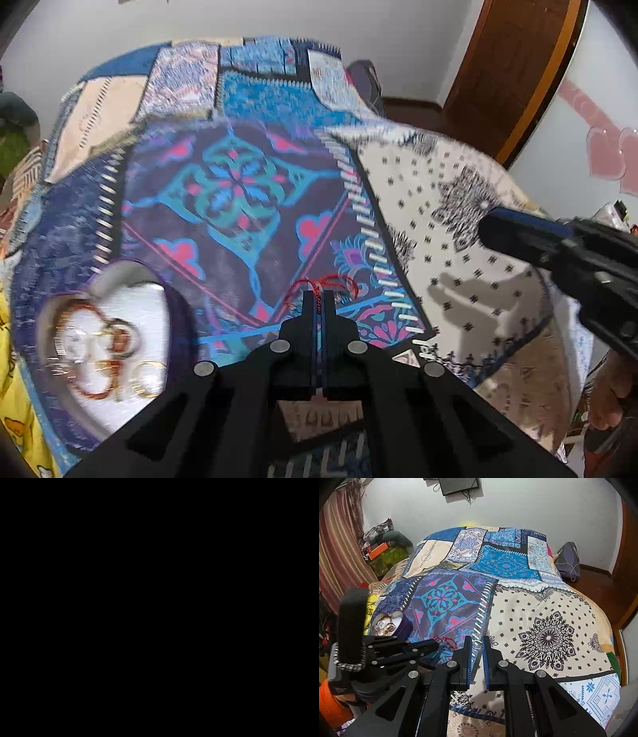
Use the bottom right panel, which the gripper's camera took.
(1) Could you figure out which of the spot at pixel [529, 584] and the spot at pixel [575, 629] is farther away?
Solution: spot at pixel [529, 584]
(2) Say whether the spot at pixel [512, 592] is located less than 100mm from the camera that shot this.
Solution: no
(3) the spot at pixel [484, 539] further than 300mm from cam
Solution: yes
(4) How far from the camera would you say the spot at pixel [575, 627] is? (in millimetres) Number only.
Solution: 150
